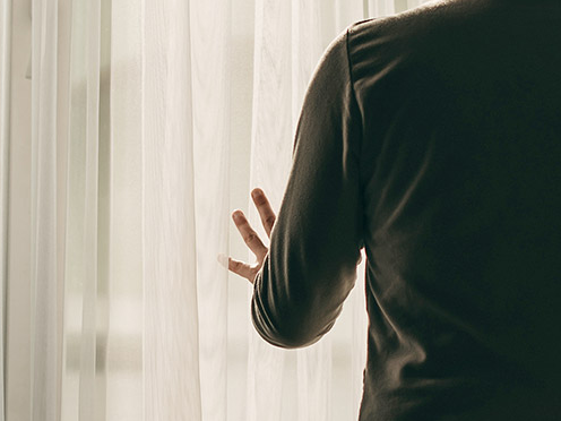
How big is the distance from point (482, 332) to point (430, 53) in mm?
239

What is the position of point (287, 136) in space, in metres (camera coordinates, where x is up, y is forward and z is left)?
(0.12, 1.78, -0.01)

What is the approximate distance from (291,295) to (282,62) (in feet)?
2.82

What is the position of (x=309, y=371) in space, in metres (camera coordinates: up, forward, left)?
(-0.26, 1.78, -0.05)

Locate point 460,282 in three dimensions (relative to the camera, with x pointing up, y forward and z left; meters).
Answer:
(-0.06, 0.90, -0.15)

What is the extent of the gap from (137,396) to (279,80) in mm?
556

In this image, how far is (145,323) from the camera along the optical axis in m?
1.74

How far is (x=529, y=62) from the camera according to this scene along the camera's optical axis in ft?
3.03

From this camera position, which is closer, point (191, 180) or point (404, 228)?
point (404, 228)

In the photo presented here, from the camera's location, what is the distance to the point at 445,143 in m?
0.92

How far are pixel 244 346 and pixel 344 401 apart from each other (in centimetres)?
19

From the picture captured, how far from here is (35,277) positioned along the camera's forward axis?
176 centimetres

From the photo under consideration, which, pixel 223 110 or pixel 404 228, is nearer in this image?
pixel 404 228

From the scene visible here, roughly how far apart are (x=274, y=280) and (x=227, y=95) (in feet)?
2.75

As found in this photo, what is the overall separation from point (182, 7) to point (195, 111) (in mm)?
170

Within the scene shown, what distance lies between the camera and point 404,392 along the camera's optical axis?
92cm

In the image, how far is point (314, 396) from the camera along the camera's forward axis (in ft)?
5.83

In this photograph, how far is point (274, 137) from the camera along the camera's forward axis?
70.1 inches

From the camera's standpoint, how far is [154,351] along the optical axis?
1.74m

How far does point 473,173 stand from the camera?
2.97ft

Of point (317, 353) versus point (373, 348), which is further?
point (317, 353)
